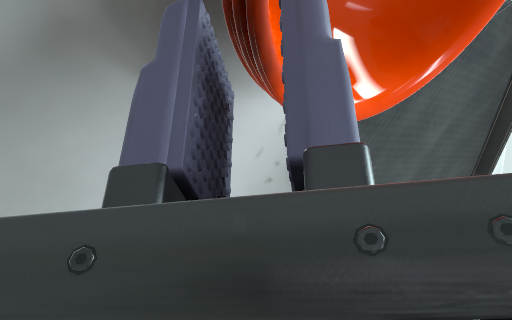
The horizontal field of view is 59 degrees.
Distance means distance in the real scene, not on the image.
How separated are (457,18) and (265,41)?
118 mm

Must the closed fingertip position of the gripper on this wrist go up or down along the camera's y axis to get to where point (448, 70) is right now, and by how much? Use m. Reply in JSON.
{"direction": "up", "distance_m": 0.037}

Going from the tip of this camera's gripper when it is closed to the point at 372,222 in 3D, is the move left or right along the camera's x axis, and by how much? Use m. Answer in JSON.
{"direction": "right", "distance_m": 0.017}

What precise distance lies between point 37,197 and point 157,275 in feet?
0.49

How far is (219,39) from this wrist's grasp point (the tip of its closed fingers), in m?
0.07

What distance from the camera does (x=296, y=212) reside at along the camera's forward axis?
67mm

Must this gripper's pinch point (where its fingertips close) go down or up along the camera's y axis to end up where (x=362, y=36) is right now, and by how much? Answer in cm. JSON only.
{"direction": "up", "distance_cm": 2.3}

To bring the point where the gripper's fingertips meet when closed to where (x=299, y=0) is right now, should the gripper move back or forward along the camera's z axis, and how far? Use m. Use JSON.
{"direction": "back", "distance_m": 0.023}

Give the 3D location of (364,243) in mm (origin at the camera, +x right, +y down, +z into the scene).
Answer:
(15, 12, 63)

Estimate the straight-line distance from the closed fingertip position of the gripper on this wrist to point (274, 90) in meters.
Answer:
0.02

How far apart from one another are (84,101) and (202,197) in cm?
10.2

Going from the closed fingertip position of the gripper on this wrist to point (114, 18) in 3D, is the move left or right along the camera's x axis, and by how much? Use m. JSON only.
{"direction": "left", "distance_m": 0.050}

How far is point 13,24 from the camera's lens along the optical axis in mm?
143

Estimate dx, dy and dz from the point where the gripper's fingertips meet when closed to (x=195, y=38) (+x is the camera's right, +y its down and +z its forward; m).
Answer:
(-0.013, 0.004, -0.023)

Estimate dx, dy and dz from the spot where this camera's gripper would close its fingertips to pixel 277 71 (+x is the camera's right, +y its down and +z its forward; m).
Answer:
(0.007, 0.004, 0.015)

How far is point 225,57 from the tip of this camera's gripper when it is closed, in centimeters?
8.0

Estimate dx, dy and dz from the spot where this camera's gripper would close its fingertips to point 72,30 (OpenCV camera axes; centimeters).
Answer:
(-6.2, -1.3, 2.8)

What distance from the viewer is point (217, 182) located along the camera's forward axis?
0.11 meters

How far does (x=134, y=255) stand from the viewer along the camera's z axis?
2.68 inches

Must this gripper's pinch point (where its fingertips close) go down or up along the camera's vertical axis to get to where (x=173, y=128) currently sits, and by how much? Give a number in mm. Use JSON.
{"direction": "down", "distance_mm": 25}
